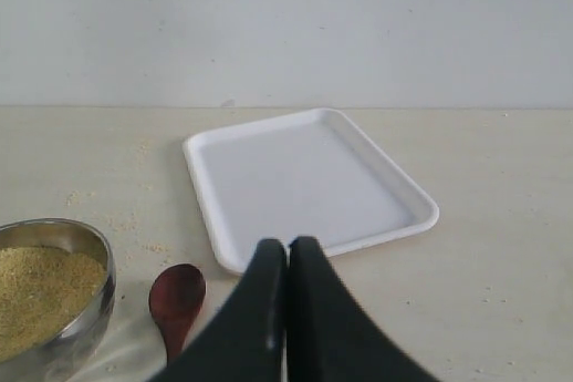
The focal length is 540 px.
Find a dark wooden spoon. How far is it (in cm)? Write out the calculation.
Position in the image: (176, 297)
Edges: (148, 299), (193, 320)
Span in pixels = sqrt((193 - 148)^2 + (320 - 299)^2) = 50 px
Physical span ≈ 3.7 cm
Distance = focal length * physical span / span in pixels = 540 * 3.7 / 50 = 40.0 cm
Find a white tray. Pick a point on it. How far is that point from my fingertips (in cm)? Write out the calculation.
Where the fingertips would meet: pixel (288, 276), depth ≈ 12.0 cm
White tray: pixel (304, 173), depth ≈ 56.2 cm
Forward = object depth - fingertip depth = 56.2 - 12.0 = 44.2 cm
Right of the fingertips ≈ 1.5 cm
Down from the fingertips ≈ 1.2 cm
Distance = sqrt(forward^2 + right^2 + down^2) = sqrt(44.2^2 + 1.5^2 + 1.2^2) = 44.2 cm
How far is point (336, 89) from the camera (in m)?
0.69
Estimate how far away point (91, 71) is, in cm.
72.4
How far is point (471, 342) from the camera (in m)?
0.36
